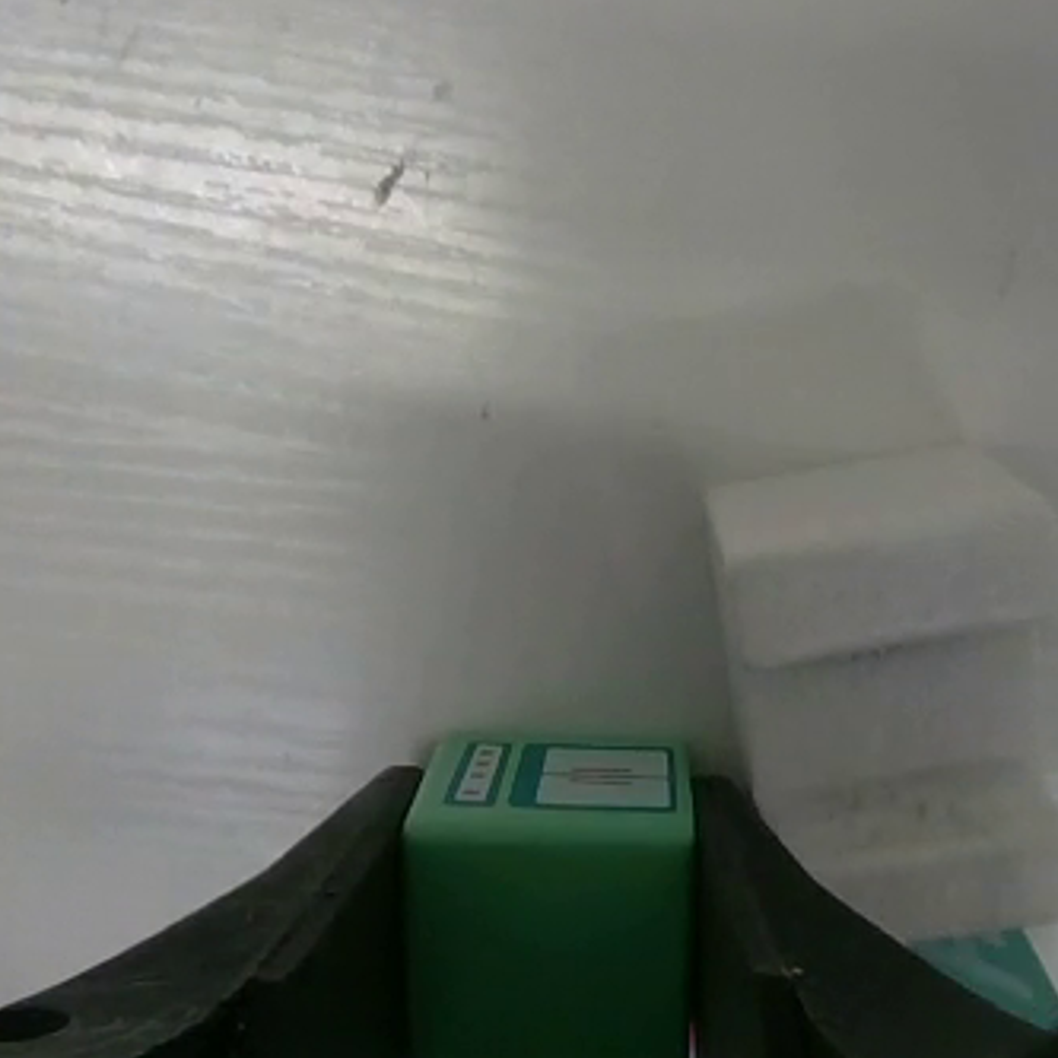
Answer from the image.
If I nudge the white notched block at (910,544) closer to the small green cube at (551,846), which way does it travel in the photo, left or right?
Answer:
left
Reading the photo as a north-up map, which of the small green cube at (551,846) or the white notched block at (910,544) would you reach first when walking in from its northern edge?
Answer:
the white notched block
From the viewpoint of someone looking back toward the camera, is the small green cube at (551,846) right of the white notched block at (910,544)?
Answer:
yes
